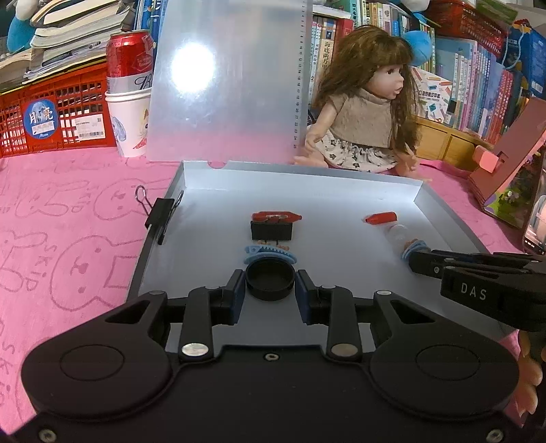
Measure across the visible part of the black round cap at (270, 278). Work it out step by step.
Physical size ≈ 3.1 cm
Edge pixels: (270, 256), (270, 301)
Size in pixels = 301 - 256 = 45 px
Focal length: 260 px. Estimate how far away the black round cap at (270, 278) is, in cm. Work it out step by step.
Depth = focal length × physical size / size in pixels = 260 × 3.1 / 45 = 17.9 cm
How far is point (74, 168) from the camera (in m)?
0.285
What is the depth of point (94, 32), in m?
0.235
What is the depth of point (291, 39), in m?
0.316
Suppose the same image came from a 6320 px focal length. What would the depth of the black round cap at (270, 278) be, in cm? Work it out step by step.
Depth = focal length × physical size / size in pixels = 6320 × 3.1 / 45 = 435.4 cm
